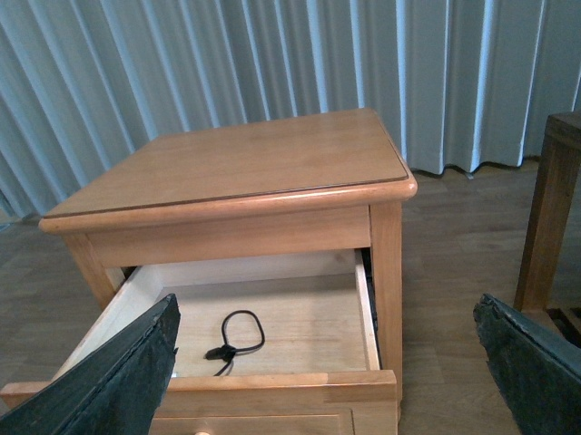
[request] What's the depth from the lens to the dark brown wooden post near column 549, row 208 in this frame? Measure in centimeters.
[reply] 64.1 centimeters
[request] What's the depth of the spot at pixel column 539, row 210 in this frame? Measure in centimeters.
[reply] 64.9 centimeters
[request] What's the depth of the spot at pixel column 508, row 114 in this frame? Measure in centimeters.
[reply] 137.2 centimeters
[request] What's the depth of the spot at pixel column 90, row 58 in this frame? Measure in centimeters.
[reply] 140.3 centimeters
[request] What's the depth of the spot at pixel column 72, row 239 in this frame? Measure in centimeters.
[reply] 49.0 centimeters
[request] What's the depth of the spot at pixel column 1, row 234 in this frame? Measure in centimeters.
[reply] 172.4 centimeters
